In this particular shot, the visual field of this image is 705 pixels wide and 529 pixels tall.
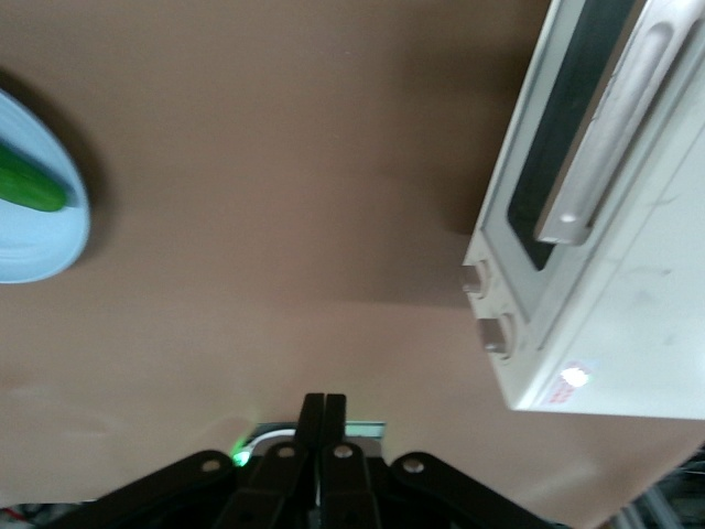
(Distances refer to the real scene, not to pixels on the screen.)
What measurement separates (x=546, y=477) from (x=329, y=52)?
2.829 feet

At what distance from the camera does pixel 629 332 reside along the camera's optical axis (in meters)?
0.27

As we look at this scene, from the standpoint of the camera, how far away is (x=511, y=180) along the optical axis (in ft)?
1.19

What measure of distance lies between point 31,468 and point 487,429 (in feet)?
2.51

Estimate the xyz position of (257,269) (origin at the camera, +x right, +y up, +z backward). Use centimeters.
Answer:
(-11.4, -0.5, -48.3)

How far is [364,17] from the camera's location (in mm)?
338

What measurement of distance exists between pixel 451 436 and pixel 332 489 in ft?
2.28

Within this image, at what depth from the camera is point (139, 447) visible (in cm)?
68.5

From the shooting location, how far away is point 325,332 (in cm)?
55.1

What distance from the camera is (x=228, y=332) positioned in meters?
0.54

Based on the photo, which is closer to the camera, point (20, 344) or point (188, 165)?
point (188, 165)

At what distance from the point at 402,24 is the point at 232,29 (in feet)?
0.45

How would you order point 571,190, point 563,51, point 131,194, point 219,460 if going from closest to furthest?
point 219,460 → point 571,190 → point 563,51 → point 131,194

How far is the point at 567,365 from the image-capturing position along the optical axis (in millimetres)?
288

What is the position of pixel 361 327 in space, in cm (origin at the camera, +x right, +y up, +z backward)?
(0.6, -8.1, -54.9)

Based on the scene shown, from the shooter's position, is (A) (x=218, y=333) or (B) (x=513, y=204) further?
(A) (x=218, y=333)

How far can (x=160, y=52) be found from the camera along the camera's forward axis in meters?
0.34

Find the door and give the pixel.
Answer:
[562,143]
